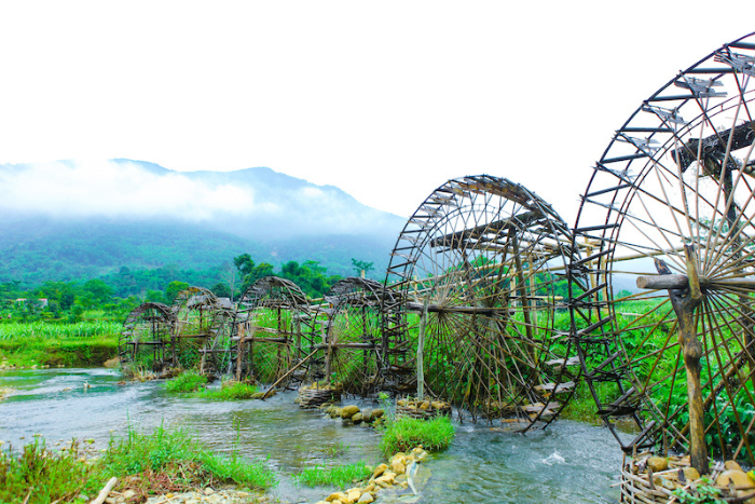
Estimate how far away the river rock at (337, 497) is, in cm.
673.8
